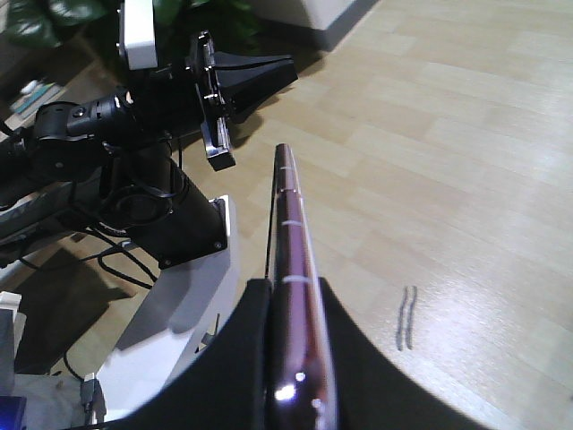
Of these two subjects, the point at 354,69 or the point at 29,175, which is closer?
the point at 29,175

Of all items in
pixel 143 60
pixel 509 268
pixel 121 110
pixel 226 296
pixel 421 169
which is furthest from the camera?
pixel 421 169

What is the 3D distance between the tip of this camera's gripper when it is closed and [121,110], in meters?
0.32

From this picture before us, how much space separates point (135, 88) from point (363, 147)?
4.249ft

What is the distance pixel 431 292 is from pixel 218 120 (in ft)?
3.28

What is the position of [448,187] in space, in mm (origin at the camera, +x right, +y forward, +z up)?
(495, 1389, 34)

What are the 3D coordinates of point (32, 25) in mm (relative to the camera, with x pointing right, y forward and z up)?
(-769, 1334, 518)

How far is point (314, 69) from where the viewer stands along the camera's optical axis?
1944mm

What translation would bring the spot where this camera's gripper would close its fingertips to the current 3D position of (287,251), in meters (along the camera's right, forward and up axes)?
(-0.001, 0.003, 0.015)

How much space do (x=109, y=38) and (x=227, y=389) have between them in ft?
5.15

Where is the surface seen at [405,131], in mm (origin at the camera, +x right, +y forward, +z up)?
(410, 1583, 240)

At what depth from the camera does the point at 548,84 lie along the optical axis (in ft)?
4.90

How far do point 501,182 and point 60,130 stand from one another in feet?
4.14

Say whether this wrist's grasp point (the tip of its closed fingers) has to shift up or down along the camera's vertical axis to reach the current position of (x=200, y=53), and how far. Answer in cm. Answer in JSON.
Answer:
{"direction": "up", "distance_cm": 16.3}

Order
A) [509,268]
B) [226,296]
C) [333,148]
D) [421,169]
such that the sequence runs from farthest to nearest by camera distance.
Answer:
[333,148] > [421,169] > [509,268] > [226,296]

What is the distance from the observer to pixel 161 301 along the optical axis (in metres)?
0.55

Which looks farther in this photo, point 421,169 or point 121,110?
point 421,169

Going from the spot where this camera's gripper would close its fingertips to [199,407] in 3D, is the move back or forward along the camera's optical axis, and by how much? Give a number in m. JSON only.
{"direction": "back", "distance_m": 0.059}

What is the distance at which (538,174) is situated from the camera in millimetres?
1313

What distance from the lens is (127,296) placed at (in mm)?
1552

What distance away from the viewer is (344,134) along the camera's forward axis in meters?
1.67

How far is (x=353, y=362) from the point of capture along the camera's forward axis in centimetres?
7.7

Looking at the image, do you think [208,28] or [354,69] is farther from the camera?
[354,69]

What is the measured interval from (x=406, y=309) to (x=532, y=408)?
0.35 metres

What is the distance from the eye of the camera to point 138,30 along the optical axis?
0.33 meters

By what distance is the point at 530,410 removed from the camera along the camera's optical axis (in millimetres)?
986

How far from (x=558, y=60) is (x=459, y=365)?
1.11m
